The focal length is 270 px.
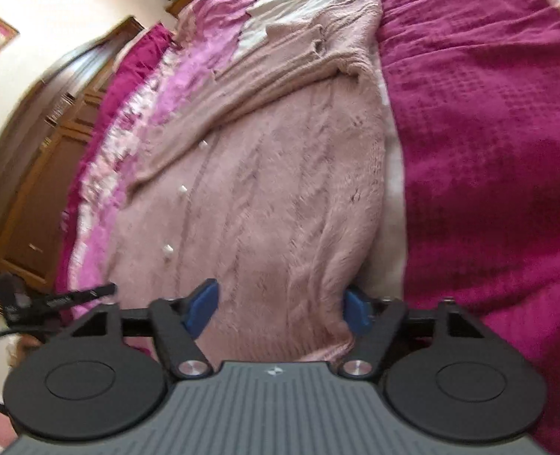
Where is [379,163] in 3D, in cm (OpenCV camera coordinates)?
(5.6, -3.5, 14.7)

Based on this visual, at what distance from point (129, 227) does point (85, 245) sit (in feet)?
1.16

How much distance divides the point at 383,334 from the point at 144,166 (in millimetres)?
500

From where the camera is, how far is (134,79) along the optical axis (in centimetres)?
98.6

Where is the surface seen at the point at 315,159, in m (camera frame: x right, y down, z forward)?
(0.025, -0.046, 0.187)

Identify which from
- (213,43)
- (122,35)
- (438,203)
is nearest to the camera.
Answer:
(438,203)

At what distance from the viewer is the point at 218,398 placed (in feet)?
0.15

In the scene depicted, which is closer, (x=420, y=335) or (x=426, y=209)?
(x=420, y=335)

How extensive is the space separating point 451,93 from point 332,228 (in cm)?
11.4

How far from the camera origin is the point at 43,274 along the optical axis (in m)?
0.83

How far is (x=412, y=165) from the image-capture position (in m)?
0.14

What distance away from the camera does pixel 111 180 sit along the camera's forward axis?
0.73 meters

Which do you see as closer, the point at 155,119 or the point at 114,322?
the point at 114,322

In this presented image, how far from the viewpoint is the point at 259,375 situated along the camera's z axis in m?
0.06

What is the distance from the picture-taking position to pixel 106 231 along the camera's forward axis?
1.690 feet

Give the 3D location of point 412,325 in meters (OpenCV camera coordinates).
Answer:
(0.044, 0.033, 0.082)

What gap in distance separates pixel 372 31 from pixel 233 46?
1.375 ft

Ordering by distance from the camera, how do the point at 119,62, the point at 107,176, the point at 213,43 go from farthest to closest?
the point at 119,62 → the point at 107,176 → the point at 213,43

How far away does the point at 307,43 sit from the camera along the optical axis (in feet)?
0.84

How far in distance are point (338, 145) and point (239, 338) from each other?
14.6cm

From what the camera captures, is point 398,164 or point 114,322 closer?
point 114,322

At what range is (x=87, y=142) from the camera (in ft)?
3.56

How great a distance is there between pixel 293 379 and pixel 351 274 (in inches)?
3.71
